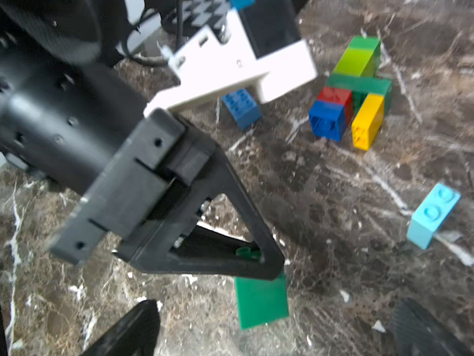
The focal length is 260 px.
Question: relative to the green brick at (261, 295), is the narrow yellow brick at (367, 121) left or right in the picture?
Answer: right

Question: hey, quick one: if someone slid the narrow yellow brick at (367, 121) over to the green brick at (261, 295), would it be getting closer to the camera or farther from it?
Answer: closer

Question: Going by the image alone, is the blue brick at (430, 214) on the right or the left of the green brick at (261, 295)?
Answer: right

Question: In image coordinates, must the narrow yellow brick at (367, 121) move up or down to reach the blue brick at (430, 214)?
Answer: down

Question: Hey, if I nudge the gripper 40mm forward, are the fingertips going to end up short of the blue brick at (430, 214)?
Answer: yes

